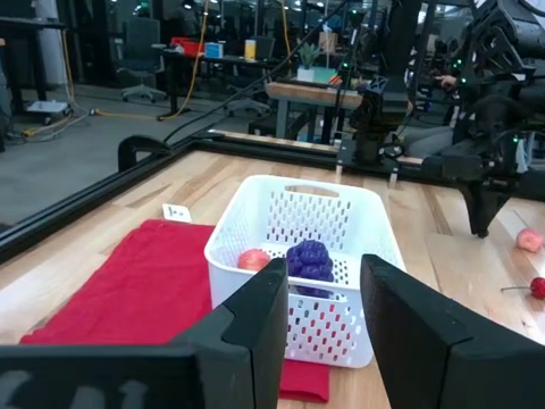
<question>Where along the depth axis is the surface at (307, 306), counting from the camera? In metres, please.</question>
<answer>I'd estimate 0.266 m.</answer>
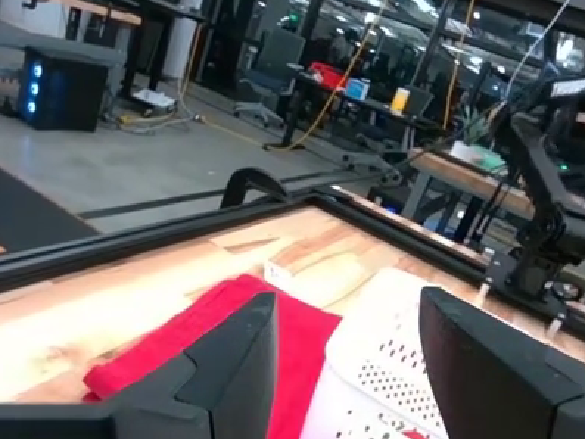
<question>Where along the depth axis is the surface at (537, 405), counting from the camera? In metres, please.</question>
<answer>I'd estimate 0.060 m.</answer>
